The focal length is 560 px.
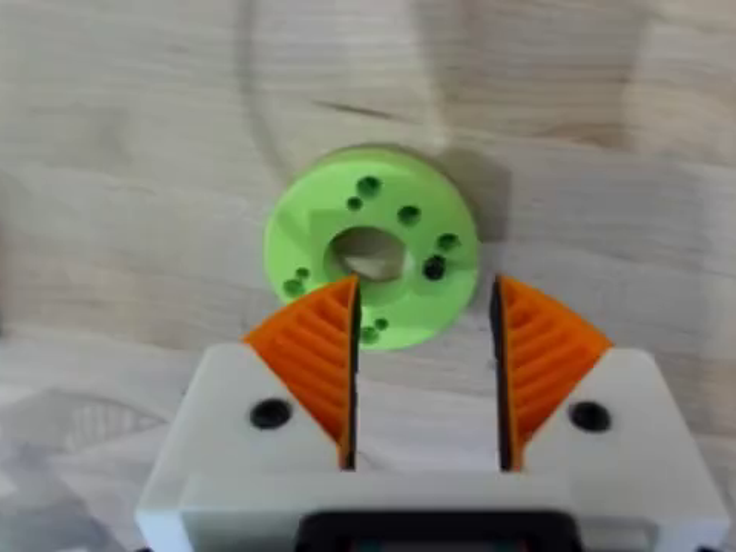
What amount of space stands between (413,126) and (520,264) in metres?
0.076

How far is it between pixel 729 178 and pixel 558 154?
0.220ft

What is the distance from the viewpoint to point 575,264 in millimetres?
237

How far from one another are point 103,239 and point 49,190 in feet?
0.098

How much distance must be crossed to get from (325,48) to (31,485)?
338 mm

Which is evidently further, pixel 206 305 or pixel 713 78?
pixel 206 305

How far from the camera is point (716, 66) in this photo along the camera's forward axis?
0.188 meters

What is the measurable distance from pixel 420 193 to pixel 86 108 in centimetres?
14.2

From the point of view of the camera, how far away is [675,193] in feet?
0.700

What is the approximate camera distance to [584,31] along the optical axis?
190 millimetres

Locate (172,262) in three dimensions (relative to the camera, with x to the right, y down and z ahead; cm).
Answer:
(-9.1, -0.6, 27.1)

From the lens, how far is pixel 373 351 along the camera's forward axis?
0.279 m

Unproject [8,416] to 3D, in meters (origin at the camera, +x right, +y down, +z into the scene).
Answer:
(-0.207, 0.081, 0.345)

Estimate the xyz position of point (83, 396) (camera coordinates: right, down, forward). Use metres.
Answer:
(-0.157, 0.067, 0.327)

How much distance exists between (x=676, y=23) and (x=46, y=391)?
354 millimetres

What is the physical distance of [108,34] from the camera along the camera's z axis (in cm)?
22.1

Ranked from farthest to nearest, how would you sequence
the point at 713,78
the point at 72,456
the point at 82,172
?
1. the point at 72,456
2. the point at 82,172
3. the point at 713,78

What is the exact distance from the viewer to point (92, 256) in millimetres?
276

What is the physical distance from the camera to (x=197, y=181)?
9.71 inches

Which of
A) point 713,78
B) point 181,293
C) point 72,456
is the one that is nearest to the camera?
point 713,78

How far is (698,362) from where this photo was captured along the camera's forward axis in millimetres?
252

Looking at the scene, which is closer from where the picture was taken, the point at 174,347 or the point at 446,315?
the point at 446,315

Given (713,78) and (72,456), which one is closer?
(713,78)
